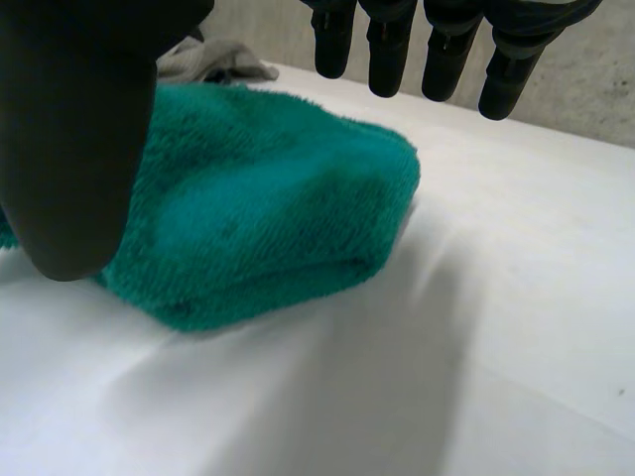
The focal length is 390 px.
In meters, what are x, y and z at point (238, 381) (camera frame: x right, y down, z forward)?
(-0.027, 0.053, 0.142)

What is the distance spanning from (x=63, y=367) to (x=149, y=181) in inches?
2.96

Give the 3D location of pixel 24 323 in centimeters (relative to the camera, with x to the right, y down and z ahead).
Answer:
(-11.6, 3.6, 15.5)

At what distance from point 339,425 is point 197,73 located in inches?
17.26

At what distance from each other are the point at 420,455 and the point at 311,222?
97mm

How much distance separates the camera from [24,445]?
0.115 m

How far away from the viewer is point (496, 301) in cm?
19.8

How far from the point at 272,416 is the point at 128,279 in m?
0.071

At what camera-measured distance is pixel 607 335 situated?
0.186m

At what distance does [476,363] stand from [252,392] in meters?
0.092

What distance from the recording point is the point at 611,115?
20.95 inches

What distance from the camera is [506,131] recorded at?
0.521 m

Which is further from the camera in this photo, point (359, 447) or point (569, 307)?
point (569, 307)

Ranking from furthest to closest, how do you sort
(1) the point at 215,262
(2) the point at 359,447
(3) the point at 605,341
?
(3) the point at 605,341 > (1) the point at 215,262 > (2) the point at 359,447

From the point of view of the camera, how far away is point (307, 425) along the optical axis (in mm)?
131

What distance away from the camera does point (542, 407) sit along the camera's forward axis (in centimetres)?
14.8

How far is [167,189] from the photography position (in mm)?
162

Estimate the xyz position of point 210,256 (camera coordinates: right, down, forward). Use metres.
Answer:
(-0.039, 0.008, 0.150)

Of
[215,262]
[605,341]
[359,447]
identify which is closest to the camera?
[359,447]

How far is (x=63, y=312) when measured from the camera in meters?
0.161

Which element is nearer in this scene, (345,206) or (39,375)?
(39,375)

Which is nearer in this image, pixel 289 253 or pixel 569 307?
pixel 289 253

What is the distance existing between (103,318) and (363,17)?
658 millimetres
